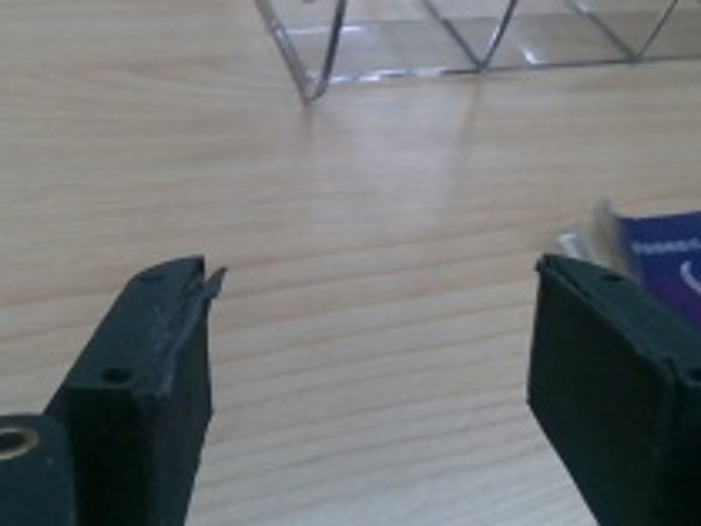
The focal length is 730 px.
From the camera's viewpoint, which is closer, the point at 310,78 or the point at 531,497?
the point at 531,497

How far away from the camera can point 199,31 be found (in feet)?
0.964

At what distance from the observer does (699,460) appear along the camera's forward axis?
0.073 metres

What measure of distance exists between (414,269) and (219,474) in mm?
90

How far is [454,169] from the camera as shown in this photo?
0.869ft

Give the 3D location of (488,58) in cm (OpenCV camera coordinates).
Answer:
(5.7, -8.5, 31.0)

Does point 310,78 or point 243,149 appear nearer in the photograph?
point 243,149

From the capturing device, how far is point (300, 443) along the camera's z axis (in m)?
0.182

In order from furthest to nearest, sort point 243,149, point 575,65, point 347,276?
point 575,65, point 243,149, point 347,276

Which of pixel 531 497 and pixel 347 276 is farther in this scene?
pixel 347 276

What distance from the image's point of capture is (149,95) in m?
0.261

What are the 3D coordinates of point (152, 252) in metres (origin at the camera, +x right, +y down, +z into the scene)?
(-0.059, -0.003, 0.213)

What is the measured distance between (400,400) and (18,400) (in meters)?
0.098

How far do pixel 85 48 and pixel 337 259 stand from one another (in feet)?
0.443

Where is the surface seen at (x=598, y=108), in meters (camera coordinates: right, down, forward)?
(0.101, -0.063, 0.308)

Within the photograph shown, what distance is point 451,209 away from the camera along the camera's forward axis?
0.250 meters

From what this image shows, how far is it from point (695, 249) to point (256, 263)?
5.57 inches

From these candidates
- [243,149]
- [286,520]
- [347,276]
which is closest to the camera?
[286,520]

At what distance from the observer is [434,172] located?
0.262 meters

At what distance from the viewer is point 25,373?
0.589 feet

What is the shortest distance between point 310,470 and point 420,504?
28 millimetres

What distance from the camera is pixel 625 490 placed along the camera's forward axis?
0.079m

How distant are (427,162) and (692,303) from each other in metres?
0.097
